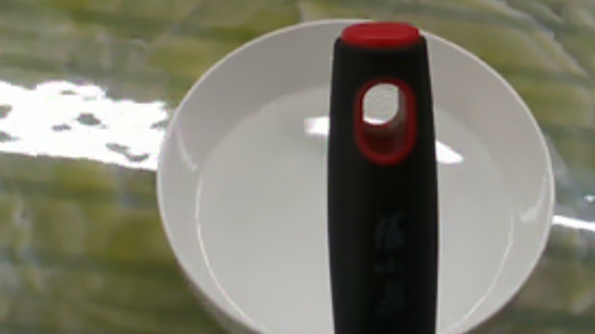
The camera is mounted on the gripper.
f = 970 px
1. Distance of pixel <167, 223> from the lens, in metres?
roughly 0.437 m
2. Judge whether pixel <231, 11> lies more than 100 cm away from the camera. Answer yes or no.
no
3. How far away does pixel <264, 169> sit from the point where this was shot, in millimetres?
roughly 507 mm
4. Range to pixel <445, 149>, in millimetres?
roughly 510 mm
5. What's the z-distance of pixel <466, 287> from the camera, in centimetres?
roughly 45.6 cm
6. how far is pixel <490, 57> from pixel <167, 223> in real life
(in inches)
roughly 9.8 in
